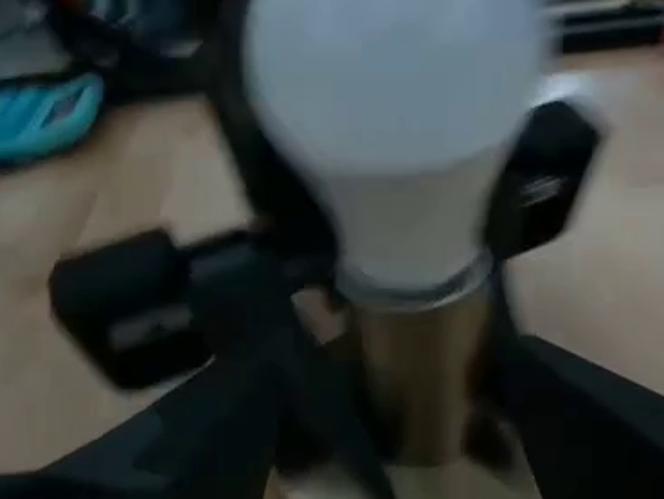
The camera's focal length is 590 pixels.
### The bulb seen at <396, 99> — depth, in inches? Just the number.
4.1

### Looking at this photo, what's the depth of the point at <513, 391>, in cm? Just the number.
10.3

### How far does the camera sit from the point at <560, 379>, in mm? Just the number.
85

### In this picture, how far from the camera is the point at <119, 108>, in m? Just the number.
0.519

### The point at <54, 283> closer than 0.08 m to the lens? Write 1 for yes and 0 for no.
0

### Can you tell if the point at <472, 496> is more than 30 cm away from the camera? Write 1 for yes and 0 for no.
0

